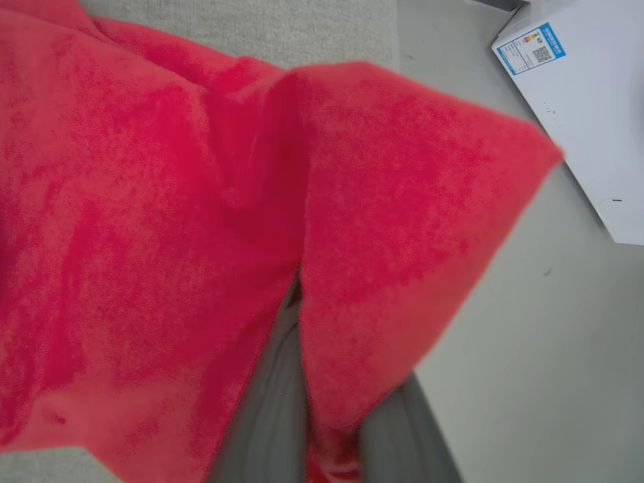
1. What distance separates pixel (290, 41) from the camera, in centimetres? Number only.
17
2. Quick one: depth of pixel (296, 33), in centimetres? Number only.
17
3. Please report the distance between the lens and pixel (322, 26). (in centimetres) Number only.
17
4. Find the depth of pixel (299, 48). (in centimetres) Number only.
17
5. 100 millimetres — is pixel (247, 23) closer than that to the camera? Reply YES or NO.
NO
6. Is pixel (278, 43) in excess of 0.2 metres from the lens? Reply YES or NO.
NO
